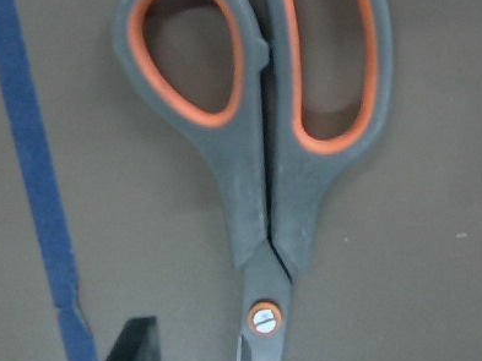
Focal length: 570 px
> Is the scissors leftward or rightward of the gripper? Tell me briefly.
Left, no doubt.
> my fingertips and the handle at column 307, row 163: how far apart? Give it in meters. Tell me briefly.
0.048 m away.
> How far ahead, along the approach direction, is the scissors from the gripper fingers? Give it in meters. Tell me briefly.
0.016 m ahead.
